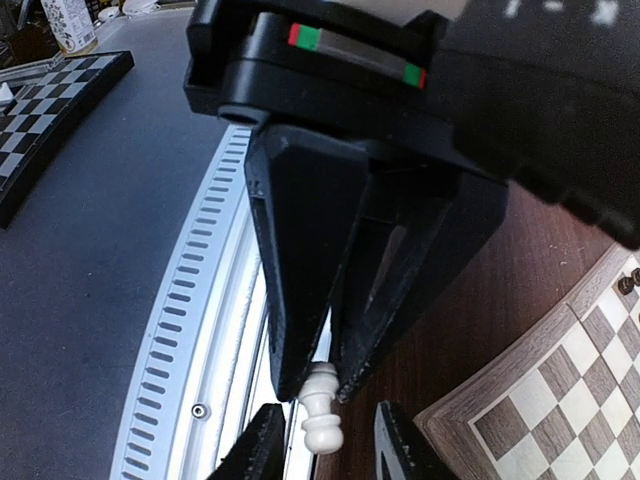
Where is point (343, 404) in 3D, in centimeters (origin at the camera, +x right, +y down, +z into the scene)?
(1.2, 10.5, 19.6)

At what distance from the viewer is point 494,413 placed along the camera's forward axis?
6.68 inches

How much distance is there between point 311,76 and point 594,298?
278mm

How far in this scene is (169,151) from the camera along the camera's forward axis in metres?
0.299

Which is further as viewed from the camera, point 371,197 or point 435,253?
point 371,197

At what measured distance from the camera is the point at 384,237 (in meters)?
0.117

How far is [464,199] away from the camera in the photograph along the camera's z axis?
2.89 inches

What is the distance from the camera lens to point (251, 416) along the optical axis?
18.7 centimetres

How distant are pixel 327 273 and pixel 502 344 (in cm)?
20.6

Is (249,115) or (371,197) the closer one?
(249,115)

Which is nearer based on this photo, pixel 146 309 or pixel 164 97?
pixel 146 309

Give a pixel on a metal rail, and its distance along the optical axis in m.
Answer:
(215, 330), 0.215 m

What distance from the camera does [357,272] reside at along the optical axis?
0.116m

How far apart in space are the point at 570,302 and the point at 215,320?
0.261m

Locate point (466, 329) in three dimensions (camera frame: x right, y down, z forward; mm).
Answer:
(102, 66, 224)

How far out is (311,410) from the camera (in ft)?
0.301

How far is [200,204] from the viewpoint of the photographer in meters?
0.267

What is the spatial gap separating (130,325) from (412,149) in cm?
22.8
